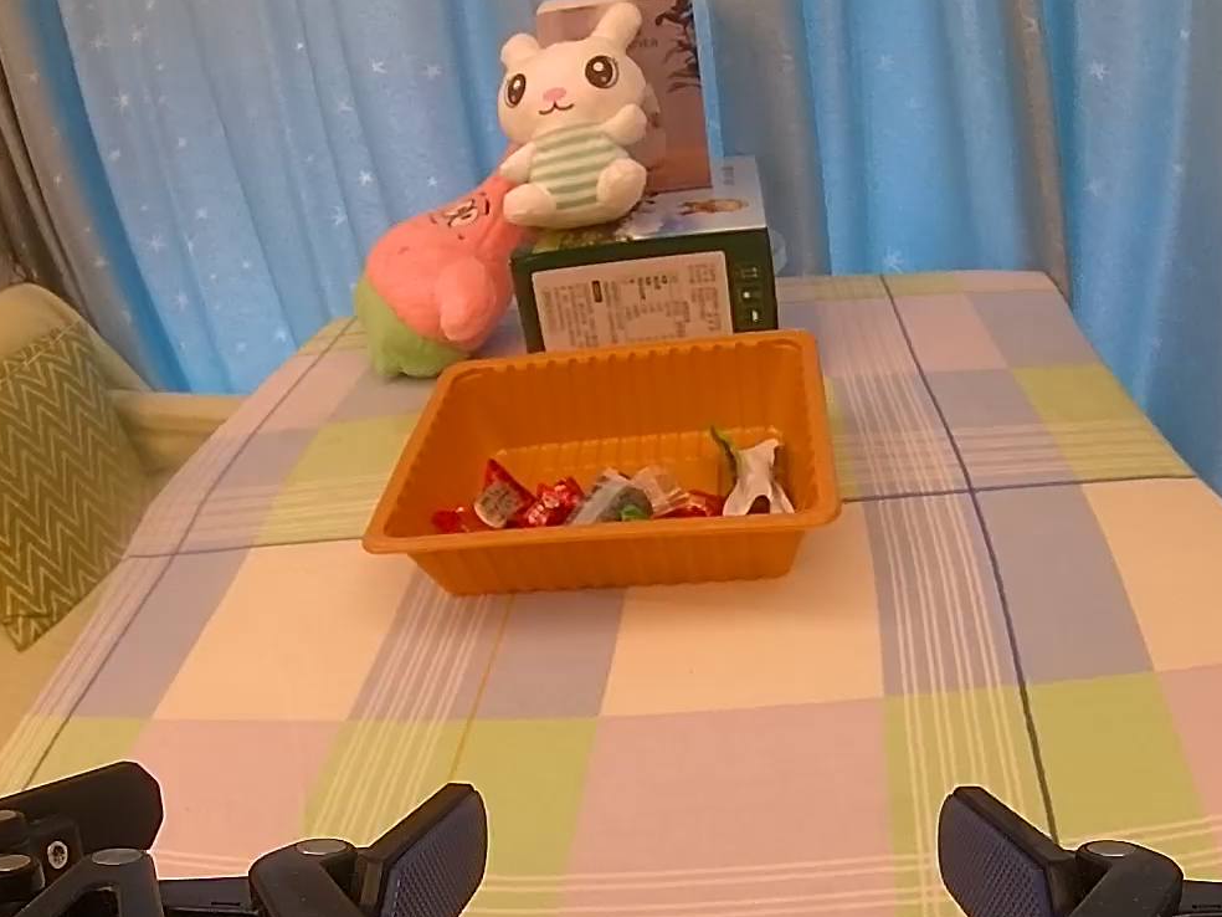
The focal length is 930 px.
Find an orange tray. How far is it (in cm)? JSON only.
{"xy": [553, 416], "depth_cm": 67.1}
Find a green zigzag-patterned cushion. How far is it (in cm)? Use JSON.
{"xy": [15, 474], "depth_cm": 109.2}
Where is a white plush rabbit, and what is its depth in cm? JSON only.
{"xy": [574, 114], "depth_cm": 65.7}
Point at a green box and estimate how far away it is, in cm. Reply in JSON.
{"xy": [684, 266], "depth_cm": 68.9}
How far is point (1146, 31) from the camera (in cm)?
73.5
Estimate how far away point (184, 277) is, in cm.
132.3
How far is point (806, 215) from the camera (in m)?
0.92
